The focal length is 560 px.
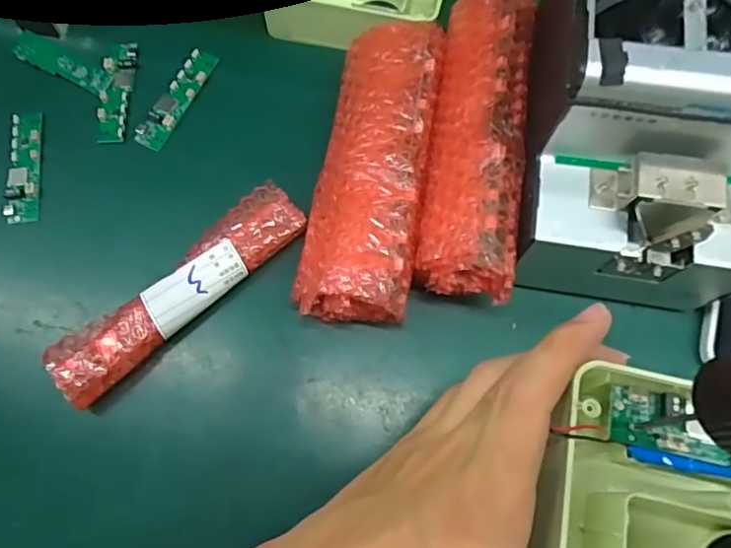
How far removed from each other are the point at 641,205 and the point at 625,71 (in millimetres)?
70

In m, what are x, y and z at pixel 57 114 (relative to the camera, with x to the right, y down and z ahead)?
(-0.242, -0.125, 0.418)

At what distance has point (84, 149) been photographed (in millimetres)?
408

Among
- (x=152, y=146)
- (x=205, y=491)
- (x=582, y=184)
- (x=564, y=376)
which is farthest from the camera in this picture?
(x=152, y=146)

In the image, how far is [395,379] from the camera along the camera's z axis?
372mm

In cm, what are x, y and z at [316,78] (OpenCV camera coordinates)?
(-4.2, -16.3, 46.2)

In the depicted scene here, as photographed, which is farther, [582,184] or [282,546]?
[582,184]

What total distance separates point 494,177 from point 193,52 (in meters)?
0.264

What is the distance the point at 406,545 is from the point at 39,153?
39.0 cm

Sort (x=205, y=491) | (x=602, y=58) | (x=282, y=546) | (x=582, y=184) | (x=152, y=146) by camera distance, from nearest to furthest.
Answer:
(x=282, y=546)
(x=602, y=58)
(x=582, y=184)
(x=205, y=491)
(x=152, y=146)

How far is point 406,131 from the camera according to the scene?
0.361m

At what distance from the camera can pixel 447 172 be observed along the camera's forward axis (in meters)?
0.348

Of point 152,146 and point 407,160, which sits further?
point 152,146

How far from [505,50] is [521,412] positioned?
25.3 cm

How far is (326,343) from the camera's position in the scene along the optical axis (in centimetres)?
37.7

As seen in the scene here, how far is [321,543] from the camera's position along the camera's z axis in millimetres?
217

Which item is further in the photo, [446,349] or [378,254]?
[446,349]

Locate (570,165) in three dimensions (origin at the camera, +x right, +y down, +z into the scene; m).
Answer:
(0.116, -0.062, 0.328)

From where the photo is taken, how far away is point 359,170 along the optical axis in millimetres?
355

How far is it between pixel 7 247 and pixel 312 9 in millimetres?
295

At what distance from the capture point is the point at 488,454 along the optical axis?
197 mm

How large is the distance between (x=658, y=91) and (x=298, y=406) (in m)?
0.271

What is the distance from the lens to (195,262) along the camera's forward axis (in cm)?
36.5
